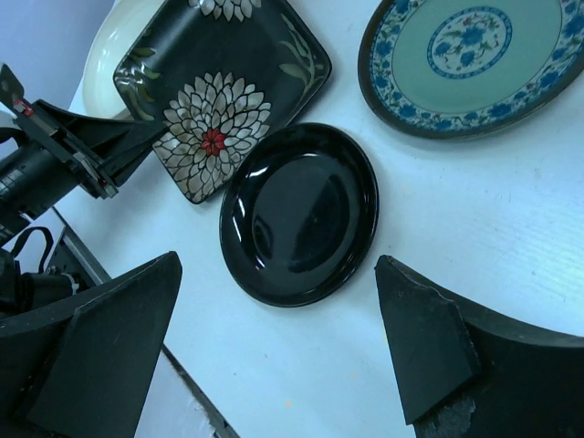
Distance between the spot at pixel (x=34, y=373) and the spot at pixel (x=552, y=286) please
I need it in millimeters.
235
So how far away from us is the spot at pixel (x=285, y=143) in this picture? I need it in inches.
12.1
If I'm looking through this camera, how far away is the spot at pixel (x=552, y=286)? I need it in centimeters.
19.8
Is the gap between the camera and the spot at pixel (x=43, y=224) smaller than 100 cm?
Yes.
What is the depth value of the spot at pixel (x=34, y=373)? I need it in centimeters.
6.6
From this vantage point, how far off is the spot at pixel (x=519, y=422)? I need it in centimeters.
6.3
